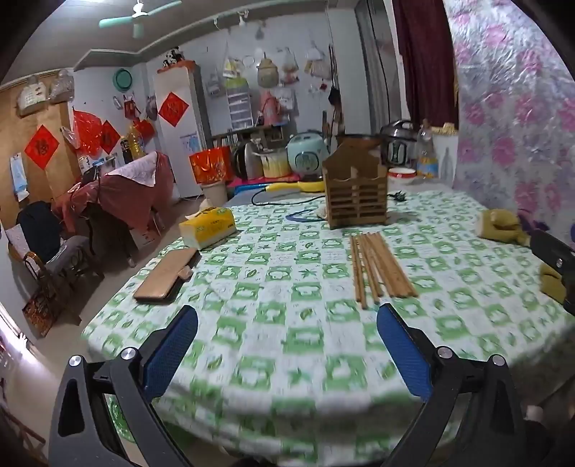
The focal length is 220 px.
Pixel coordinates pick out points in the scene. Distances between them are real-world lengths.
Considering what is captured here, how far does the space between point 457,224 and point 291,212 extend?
1.406 ft

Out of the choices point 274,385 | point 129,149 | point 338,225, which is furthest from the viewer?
point 129,149

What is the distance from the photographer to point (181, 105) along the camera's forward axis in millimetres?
1931

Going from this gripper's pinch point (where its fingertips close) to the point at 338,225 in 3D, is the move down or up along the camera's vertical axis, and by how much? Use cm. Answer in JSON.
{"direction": "up", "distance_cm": 7.9}

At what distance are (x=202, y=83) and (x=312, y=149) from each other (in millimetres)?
2214

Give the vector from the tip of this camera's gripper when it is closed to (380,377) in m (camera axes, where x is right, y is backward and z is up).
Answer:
(0.082, -0.030, -0.084)

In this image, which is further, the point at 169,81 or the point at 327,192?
the point at 169,81

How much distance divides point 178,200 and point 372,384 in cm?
301.6

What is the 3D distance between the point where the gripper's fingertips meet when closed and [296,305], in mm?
147

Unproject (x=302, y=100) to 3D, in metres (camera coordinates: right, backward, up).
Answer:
(0.157, -2.155, 1.662)

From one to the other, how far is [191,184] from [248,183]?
1752 millimetres

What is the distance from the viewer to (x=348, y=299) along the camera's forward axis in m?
0.267

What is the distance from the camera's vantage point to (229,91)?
182.7 cm

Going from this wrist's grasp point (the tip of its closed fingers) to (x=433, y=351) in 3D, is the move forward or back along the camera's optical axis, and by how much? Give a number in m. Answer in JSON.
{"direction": "back", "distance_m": 0.066}

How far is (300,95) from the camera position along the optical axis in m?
2.119

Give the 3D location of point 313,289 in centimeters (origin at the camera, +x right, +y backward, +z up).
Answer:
(3.3, -29.7, -6.0)

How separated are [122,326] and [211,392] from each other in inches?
7.52

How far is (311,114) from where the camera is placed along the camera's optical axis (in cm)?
224.3

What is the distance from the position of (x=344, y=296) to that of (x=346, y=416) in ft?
0.521

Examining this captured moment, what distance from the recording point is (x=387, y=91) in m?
1.855

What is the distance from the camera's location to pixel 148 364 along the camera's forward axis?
60 millimetres

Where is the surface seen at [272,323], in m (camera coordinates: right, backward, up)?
(-0.019, -0.245, -0.091)

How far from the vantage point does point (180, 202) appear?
8.746 ft

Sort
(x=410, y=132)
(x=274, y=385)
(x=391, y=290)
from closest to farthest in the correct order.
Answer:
1. (x=274, y=385)
2. (x=391, y=290)
3. (x=410, y=132)

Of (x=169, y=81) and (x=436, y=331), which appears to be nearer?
(x=436, y=331)

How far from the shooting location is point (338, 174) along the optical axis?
1.434ft

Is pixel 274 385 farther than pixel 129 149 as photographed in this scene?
No
